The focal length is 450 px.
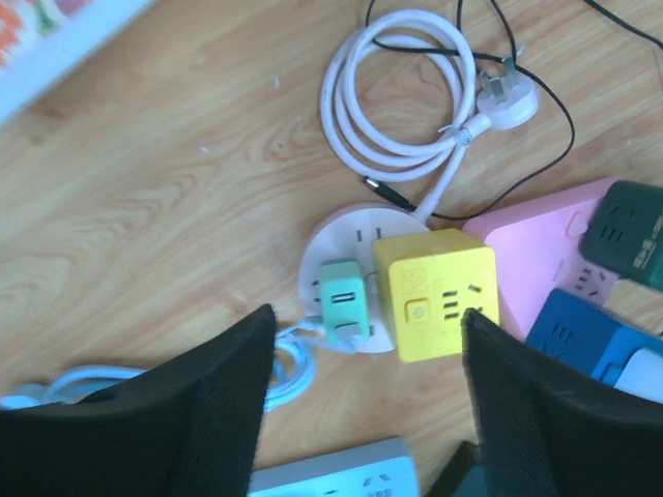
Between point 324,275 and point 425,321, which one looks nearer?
point 425,321

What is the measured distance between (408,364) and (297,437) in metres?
0.105

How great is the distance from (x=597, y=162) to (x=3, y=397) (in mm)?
459

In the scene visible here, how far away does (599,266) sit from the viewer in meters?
0.271

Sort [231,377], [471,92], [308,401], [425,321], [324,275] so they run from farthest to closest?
1. [308,401]
2. [471,92]
3. [324,275]
4. [425,321]
5. [231,377]

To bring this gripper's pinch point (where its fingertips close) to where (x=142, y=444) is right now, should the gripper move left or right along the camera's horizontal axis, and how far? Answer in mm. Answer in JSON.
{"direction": "left", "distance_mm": 39}

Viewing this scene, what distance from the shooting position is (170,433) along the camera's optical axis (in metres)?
0.073

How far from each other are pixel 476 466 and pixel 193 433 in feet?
1.025

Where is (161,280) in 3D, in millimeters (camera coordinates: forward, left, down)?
(321, 117, 22)

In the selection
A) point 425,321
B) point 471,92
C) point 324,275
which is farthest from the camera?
point 471,92

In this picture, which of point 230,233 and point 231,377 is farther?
point 230,233

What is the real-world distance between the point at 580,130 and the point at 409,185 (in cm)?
12.9

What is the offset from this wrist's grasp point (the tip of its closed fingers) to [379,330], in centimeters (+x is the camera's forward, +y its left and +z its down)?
(15.4, -2.1, 3.6)

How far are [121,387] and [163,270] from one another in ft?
0.823

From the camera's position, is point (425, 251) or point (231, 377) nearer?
point (231, 377)

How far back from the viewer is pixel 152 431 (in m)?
0.067

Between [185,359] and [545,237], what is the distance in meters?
0.247

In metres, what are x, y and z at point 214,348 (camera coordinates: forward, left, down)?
(0.104, 0.026, 0.023)

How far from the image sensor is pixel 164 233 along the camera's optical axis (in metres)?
0.314

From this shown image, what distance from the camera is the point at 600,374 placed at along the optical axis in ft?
0.794

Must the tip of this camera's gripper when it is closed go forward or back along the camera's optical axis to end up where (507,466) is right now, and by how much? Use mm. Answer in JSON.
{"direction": "back", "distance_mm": 55}

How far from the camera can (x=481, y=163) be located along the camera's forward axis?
0.308 metres

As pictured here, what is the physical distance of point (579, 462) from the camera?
6.0cm

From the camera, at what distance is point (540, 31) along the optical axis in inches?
11.36

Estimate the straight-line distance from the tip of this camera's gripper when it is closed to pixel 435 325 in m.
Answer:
0.104

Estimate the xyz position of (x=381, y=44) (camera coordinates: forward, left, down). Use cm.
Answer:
(28.0, -3.2, -12.9)

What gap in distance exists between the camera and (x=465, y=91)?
280mm
